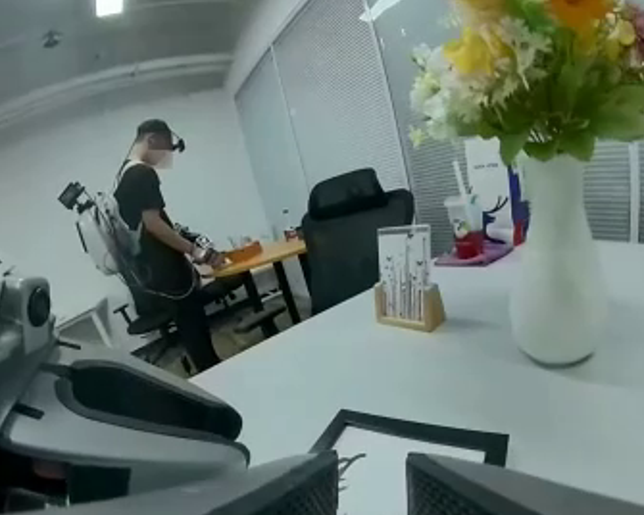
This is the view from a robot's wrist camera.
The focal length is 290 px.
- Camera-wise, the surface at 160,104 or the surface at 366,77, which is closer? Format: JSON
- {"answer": "surface at 366,77"}
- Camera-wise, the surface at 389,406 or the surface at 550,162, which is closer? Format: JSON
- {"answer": "surface at 550,162"}
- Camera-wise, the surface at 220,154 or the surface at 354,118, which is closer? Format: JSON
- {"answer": "surface at 354,118"}
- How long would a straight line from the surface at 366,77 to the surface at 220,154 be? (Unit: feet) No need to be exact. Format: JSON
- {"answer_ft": 8}
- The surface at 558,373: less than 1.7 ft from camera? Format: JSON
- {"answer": true}
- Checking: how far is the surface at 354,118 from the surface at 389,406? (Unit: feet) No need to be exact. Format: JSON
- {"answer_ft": 7}
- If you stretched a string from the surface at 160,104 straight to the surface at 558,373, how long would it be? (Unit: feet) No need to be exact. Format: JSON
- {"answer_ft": 14}
